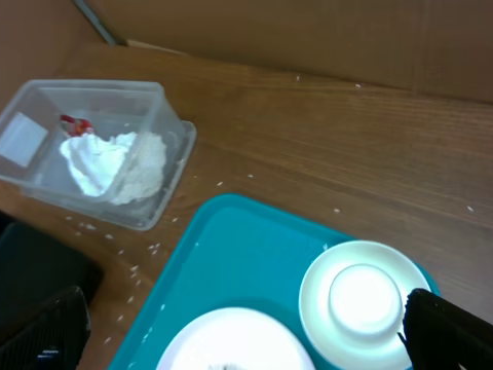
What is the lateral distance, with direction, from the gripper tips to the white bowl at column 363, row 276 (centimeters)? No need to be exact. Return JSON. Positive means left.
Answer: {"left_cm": -10}
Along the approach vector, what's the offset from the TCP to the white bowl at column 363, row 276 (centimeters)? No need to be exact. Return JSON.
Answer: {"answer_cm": 15}
